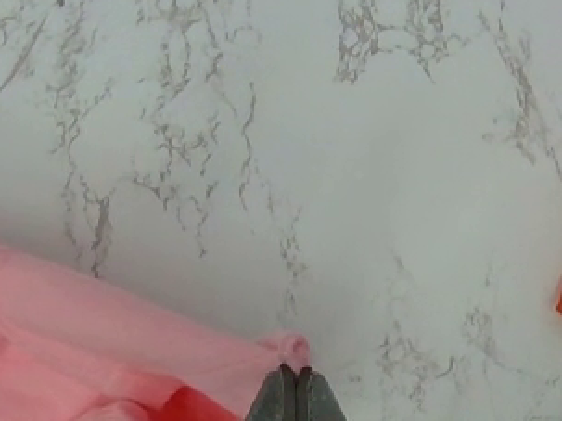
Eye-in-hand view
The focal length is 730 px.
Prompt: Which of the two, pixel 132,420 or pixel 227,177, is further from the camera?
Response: Pixel 227,177

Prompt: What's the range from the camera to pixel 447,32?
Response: Around 42.1 cm

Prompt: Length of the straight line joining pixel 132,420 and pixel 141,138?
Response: Around 14.4 cm

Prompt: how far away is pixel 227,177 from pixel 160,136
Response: Around 4.0 cm

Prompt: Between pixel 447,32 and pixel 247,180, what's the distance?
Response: Around 14.7 cm

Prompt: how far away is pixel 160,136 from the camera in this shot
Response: Around 38.1 cm

